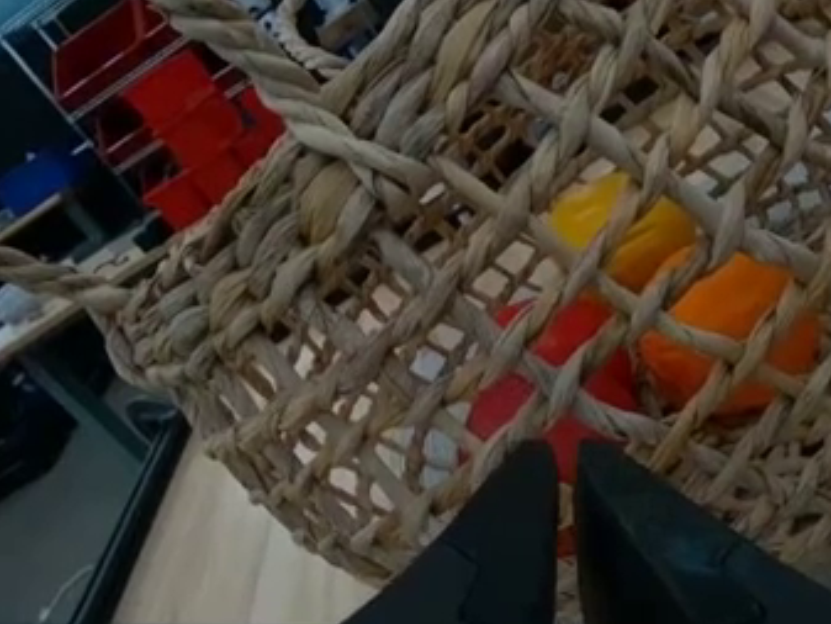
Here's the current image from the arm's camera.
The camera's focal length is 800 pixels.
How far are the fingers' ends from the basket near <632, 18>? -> 122 millimeters.
